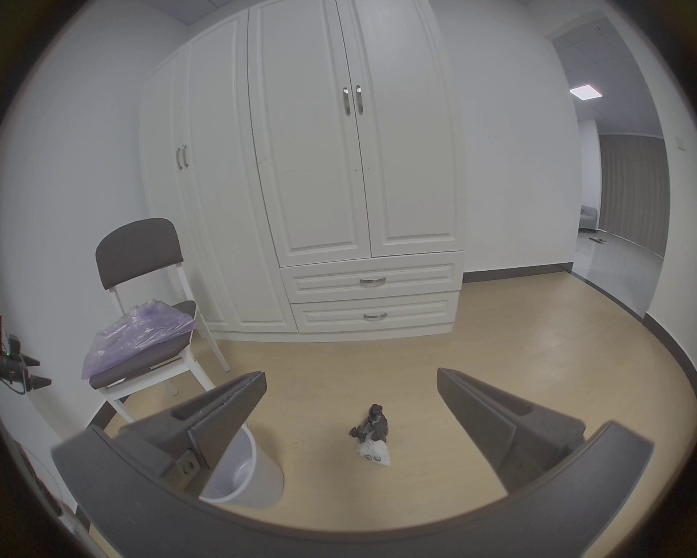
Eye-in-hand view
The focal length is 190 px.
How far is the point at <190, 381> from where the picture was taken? 733 mm.
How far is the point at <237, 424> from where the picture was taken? 60 mm.
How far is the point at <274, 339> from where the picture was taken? 1006 mm.
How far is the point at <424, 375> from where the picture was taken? 697 mm.
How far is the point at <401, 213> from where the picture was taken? 675 mm.
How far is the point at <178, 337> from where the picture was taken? 386 mm.
